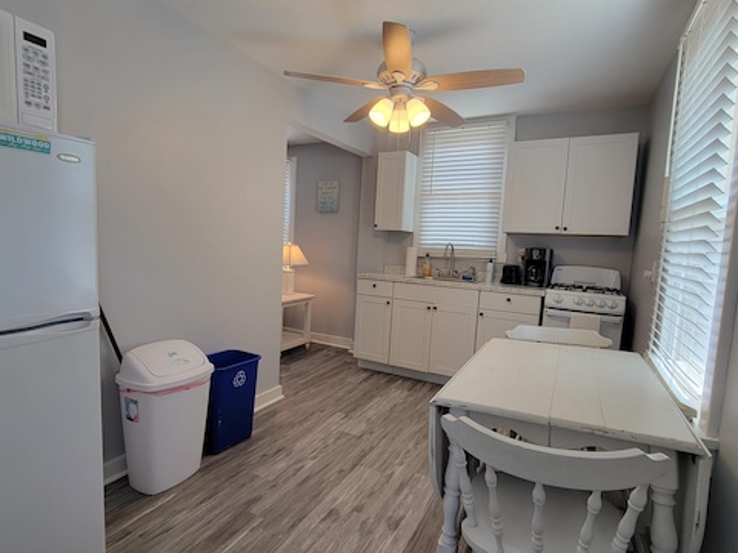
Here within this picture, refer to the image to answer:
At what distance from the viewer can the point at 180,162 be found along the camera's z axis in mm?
2272

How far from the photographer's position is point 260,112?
2.81 meters

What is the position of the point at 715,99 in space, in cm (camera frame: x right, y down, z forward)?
(122, -62, 145)

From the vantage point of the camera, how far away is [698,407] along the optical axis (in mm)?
1324

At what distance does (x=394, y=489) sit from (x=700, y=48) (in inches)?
98.9

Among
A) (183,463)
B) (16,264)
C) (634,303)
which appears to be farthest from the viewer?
(634,303)

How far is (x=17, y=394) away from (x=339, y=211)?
394 centimetres

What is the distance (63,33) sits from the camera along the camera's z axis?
1694 millimetres

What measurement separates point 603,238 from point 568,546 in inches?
122

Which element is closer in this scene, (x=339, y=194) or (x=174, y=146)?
(x=174, y=146)

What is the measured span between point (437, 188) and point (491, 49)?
1.75m

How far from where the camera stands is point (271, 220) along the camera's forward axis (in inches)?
119

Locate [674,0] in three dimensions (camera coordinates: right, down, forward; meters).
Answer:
(1.45, -1.32, 1.96)

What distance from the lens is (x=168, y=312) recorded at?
229 centimetres

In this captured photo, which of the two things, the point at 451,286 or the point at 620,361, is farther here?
the point at 451,286

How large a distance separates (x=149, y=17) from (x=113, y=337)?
1.68m

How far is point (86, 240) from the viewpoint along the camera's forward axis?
1302mm

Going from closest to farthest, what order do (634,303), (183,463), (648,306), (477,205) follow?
(183,463) < (648,306) < (634,303) < (477,205)

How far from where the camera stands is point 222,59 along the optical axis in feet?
8.11

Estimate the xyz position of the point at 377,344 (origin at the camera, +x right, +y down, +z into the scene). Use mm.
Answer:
(78, 686, 3993)

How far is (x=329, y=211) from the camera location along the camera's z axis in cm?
490

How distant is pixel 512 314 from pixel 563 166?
133 cm
